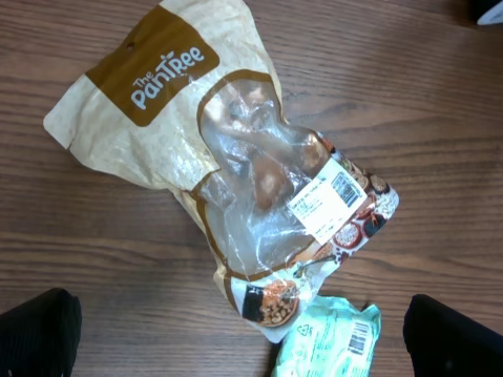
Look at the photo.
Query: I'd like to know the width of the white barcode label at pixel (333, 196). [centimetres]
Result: 4.7 centimetres
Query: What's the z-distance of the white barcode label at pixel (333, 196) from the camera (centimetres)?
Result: 23.2 centimetres
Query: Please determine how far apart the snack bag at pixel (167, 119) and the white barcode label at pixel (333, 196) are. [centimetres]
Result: 12.0 centimetres
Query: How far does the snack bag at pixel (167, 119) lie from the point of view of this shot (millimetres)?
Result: 198 millimetres
